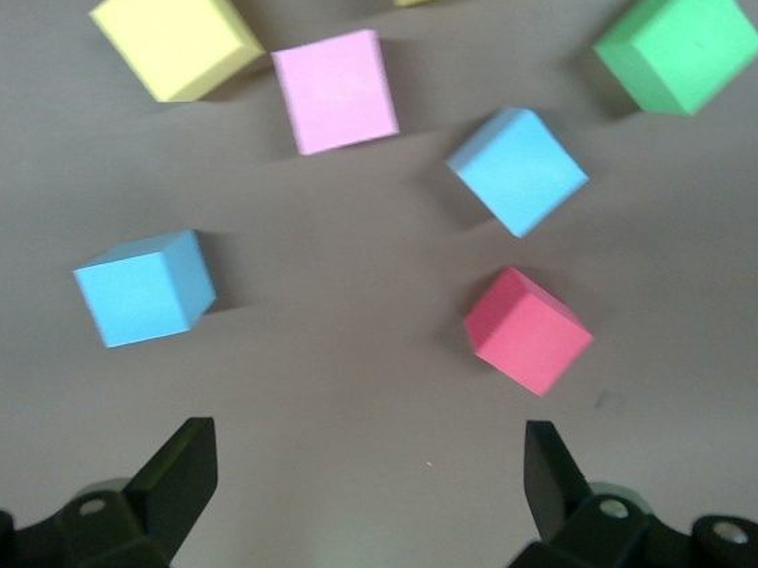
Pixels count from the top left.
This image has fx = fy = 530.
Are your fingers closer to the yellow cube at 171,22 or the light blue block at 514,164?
light blue block
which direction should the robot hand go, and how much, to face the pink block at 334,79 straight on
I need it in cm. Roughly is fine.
left 3 / up 15
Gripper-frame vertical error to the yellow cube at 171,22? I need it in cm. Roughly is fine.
up 18
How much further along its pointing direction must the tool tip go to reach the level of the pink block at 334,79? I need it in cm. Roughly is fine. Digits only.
17
